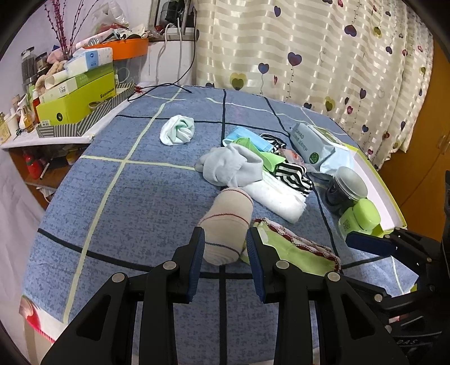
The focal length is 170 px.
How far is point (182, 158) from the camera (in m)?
0.278
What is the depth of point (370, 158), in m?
0.832
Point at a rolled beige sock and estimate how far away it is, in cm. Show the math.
Pixel: (227, 224)
Endpoints: (214, 265), (232, 187)
Apparent size = sqrt((232 - 214)^2 + (265 - 187)^2) = 80 px
Actual size: about 8.4 cm
Distance = focal length * actual size / apparent size = 170 * 8.4 / 80 = 17.9 cm
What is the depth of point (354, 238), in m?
0.136
